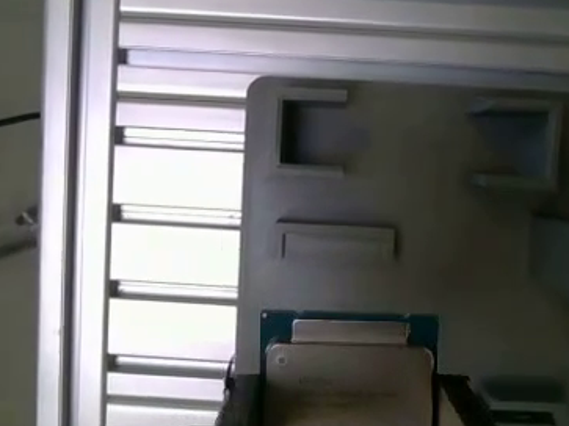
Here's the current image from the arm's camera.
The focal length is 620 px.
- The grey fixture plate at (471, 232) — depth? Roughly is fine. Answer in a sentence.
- From the lens, the grey fixture plate at (471, 232) is about 12in away.
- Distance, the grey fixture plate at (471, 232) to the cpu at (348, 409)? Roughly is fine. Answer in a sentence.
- The real-world distance between the grey fixture plate at (471, 232) and the cpu at (348, 409) is approximately 7in.
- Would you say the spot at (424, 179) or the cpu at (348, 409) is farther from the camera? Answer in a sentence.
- From the camera's viewpoint, the farther of the spot at (424, 179) and the cpu at (348, 409) is the spot at (424, 179).
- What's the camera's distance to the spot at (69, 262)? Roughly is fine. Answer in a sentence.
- The camera is separated from the spot at (69, 262) by 13in.
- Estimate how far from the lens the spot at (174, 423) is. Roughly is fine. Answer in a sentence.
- The spot at (174, 423) sits 13in from the camera.
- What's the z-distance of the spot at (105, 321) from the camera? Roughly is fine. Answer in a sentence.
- The distance between the lens and the spot at (105, 321) is 13in.
